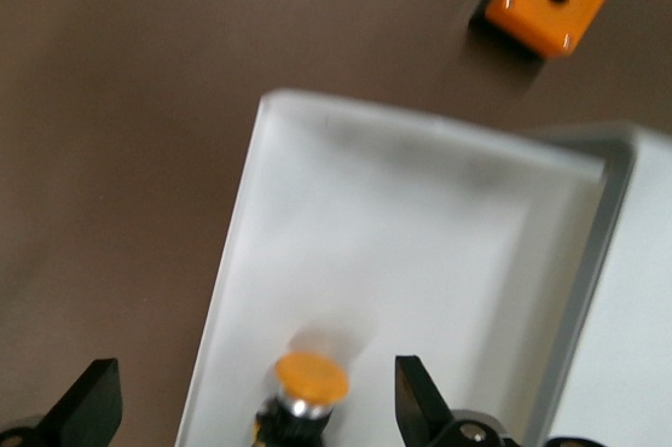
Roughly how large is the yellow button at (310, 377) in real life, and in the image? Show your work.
Real size ≈ 4.0 cm
Edges: (275, 363), (346, 392)
Size in pixels = √((346 − 275)² + (392 − 363)²) = 77 px
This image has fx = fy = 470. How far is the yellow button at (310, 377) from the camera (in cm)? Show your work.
Depth = focal length × real size / size in pixels = 470 × 4.0 / 77 = 24.4 cm
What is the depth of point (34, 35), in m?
0.429
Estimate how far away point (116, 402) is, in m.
0.146
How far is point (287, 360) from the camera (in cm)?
25.5
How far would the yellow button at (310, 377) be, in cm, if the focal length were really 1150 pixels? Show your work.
Depth = focal length × real size / size in pixels = 1150 × 4.0 / 77 = 59.7 cm
